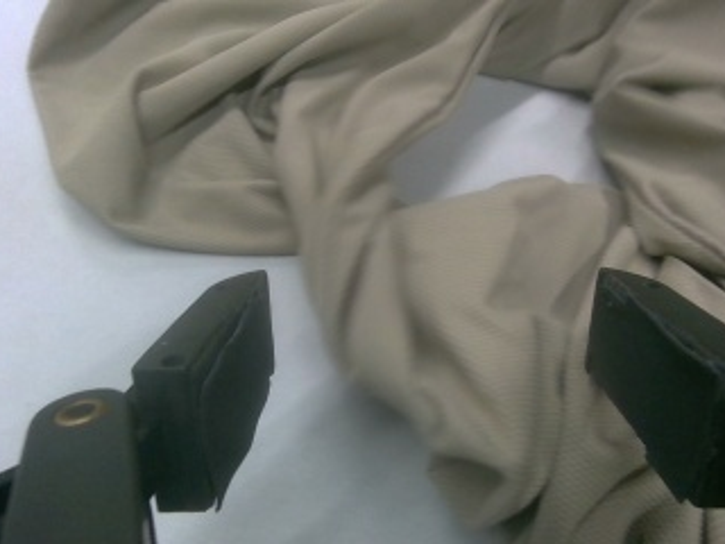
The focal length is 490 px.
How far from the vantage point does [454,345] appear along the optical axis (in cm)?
9.7

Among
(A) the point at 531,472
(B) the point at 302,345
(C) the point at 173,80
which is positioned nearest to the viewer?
(A) the point at 531,472

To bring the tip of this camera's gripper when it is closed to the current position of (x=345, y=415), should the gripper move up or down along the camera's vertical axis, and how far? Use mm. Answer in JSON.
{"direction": "down", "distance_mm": 31}

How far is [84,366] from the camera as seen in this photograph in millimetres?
138

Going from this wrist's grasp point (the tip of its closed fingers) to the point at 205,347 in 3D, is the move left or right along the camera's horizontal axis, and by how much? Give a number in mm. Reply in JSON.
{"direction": "left", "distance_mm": 38}

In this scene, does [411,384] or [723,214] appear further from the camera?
[723,214]

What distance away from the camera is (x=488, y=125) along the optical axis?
195 millimetres

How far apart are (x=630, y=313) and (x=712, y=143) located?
12.6 centimetres

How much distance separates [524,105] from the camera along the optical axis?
0.664ft

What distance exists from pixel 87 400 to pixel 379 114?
4.27 inches

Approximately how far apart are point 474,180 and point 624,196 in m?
0.05

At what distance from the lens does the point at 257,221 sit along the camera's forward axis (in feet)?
0.51

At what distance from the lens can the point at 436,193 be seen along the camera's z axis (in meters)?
0.17

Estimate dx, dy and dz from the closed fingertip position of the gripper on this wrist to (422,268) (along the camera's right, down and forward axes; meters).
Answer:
(-0.001, -0.008, -0.006)

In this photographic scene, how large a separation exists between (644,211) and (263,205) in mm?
126

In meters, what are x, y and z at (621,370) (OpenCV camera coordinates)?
(0.045, 0.017, 0.083)

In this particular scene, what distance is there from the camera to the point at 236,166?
165 mm

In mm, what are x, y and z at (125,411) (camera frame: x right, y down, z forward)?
(-31, 18, 66)

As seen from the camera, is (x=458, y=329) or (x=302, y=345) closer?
(x=458, y=329)

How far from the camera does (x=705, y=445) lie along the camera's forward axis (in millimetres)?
65

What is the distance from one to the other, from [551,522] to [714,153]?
0.14m

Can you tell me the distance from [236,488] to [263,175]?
0.09 meters

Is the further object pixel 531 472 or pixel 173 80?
pixel 173 80

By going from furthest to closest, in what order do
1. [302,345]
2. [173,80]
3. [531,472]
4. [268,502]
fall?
[173,80] > [302,345] > [268,502] > [531,472]

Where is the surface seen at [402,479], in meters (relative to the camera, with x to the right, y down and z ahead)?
(0.010, 0.052, 0.123)

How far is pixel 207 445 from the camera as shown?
0.07m

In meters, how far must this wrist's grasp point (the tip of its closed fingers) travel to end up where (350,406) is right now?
0.04
